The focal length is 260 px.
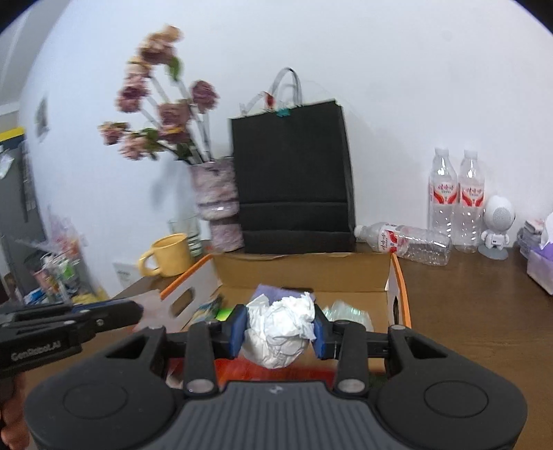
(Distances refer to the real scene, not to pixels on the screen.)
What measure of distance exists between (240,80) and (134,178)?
59.6cm

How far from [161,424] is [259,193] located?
54.1 centimetres

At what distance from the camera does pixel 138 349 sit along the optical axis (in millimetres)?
77

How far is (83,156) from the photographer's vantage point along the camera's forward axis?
39.34 inches

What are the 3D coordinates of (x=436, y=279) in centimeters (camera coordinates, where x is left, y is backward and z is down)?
(-28.9, -40.3, 5.4)

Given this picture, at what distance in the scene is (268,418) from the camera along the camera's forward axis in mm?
46

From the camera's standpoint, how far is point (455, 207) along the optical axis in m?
0.45

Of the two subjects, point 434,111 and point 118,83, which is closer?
point 434,111

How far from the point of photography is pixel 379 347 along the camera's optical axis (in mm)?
87

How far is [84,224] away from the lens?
1245mm

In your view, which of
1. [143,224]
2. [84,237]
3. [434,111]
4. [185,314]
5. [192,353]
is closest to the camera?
[192,353]

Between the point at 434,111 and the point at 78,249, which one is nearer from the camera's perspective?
the point at 434,111

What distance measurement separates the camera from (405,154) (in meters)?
0.50

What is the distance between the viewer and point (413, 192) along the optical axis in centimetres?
52.3

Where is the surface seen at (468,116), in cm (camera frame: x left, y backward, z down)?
(-41.9, -38.8, -29.2)

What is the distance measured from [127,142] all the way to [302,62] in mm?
457

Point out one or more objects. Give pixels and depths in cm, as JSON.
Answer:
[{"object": "toppled bottle", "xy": [404, 240], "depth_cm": 47.3}, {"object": "crumpled tissue", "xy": [279, 332], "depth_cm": 11.7}]

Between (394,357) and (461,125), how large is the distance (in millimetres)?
581
